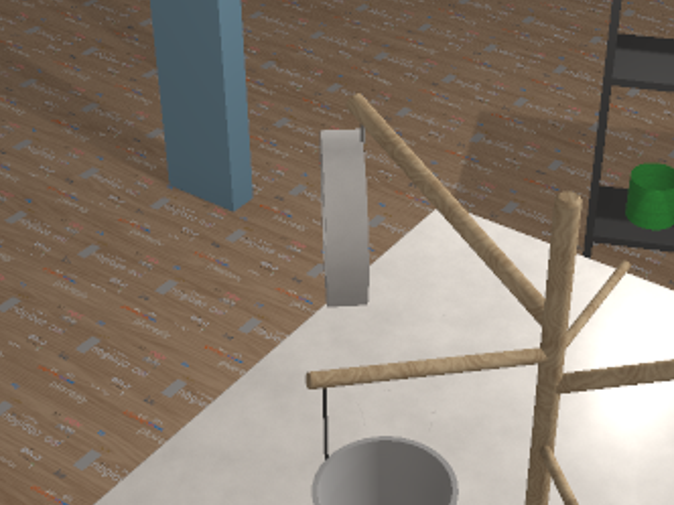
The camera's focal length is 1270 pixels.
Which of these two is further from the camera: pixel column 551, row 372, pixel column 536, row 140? pixel column 536, row 140
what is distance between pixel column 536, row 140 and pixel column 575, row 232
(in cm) 232 cm
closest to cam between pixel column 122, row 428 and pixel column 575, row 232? pixel column 575, row 232
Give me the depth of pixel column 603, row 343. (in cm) 127 cm
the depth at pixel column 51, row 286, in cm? 249 cm
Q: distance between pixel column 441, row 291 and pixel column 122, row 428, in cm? 98 cm
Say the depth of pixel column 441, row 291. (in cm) 134 cm
